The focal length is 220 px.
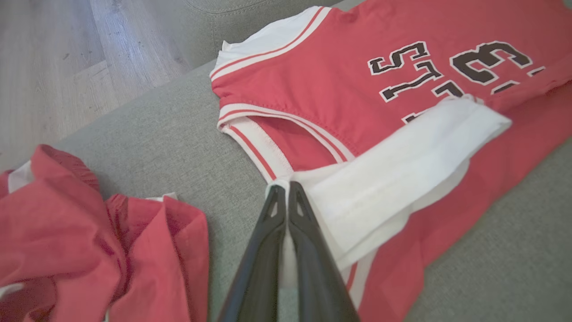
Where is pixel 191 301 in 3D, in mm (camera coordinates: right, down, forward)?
(-52, 72, 118)

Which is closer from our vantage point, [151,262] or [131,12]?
[151,262]

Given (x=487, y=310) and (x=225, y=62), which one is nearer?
(x=487, y=310)

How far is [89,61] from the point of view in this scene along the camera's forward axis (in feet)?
2.621

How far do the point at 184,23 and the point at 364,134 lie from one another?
39.8 centimetres

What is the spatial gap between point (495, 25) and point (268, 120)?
0.868 feet

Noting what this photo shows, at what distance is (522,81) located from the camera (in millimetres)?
176

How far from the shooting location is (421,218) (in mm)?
130

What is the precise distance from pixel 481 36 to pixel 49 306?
398 millimetres

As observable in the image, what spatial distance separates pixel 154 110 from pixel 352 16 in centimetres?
23.5

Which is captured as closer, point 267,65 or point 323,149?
point 323,149

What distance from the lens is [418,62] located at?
7.75 inches

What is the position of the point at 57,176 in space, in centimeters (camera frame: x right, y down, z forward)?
(-14.0, 0.4, 12.8)

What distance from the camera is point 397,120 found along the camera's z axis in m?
0.169

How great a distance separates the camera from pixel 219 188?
163 millimetres

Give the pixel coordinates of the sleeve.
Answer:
(393, 165)

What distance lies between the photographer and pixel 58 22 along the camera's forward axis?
930 mm

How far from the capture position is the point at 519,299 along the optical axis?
0.408 feet

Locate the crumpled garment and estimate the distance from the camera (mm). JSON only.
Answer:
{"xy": [81, 250], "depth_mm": 115}
